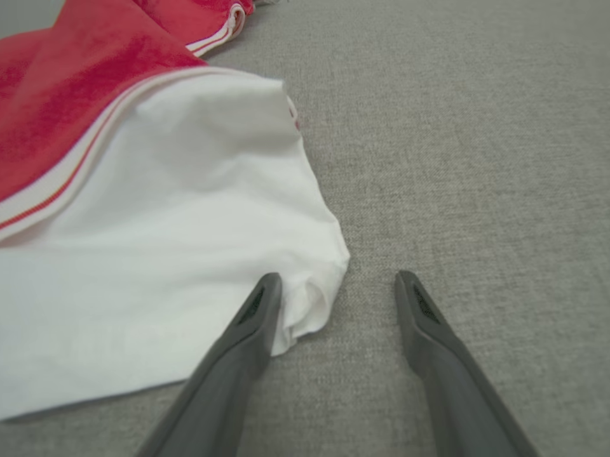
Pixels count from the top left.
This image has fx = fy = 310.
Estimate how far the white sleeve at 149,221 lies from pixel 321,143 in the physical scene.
about 7.5 cm
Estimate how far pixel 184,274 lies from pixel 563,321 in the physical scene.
about 11.5 cm
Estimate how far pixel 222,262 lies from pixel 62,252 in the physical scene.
about 5.6 cm
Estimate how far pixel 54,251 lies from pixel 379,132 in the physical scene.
about 13.0 cm
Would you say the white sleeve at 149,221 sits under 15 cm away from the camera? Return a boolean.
true
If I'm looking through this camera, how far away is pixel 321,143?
about 13.8 cm
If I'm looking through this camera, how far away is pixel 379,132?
about 13.8 cm
